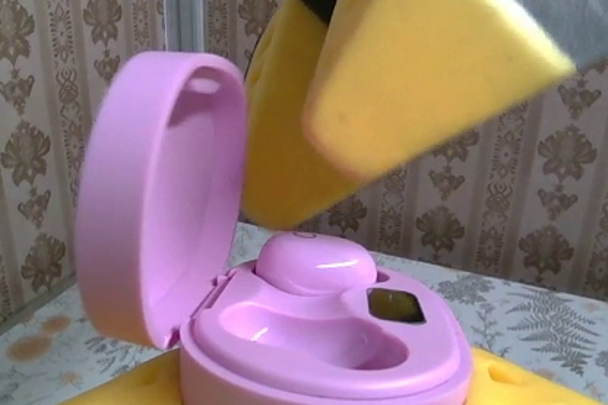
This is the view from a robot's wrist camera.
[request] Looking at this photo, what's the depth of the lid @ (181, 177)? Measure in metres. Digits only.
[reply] 0.09
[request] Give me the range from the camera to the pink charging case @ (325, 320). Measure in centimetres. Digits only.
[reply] 8
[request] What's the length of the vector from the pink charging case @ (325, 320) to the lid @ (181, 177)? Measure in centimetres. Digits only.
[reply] 3
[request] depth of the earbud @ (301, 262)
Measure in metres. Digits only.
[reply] 0.09
